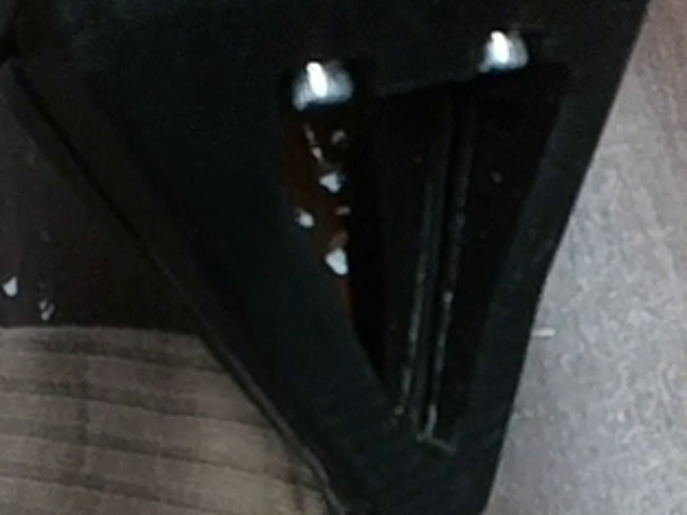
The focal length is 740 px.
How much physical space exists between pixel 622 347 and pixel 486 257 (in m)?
0.045

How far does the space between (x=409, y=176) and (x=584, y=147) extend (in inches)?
0.81

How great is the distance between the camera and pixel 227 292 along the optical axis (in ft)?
0.206

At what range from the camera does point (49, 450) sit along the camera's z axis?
0.380 ft

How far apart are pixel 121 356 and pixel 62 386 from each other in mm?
12

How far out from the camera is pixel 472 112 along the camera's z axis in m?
0.081

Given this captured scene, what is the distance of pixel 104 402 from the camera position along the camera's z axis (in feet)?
0.386

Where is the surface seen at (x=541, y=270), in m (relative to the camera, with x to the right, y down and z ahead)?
(0.024, 0.001, 0.087)

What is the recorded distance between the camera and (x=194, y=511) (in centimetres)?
11.0

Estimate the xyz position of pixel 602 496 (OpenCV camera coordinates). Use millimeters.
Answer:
(40, 37, 106)

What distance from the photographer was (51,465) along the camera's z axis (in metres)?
0.115

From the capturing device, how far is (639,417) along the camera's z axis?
0.359 feet

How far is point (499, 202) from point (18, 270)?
91mm

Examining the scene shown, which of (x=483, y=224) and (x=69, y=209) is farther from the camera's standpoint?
(x=69, y=209)

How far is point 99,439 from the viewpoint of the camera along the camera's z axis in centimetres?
11.5

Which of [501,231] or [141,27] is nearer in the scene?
[141,27]

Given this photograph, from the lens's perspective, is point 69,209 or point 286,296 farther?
point 69,209

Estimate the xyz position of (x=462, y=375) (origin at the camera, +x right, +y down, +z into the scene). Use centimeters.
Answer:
(1.4, 1.4, 8.7)

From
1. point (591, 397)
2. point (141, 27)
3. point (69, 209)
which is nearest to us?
point (141, 27)

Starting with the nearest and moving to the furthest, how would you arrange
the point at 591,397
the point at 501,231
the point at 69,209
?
the point at 501,231 → the point at 591,397 → the point at 69,209

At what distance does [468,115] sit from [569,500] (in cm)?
6.3

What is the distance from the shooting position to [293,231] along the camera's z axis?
2.50 inches

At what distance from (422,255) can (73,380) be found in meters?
0.068
